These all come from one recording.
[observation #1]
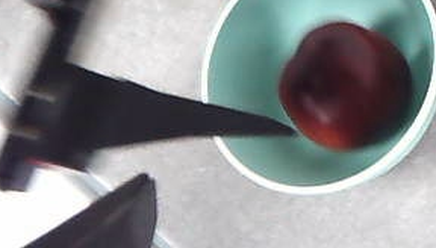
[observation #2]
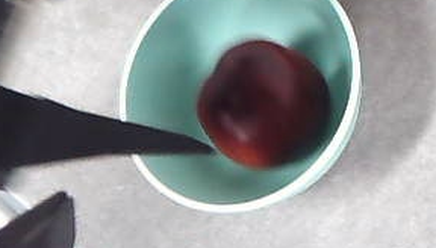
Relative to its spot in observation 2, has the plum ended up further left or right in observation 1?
right
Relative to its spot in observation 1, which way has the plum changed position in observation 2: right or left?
left
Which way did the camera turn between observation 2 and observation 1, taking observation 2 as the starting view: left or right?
left
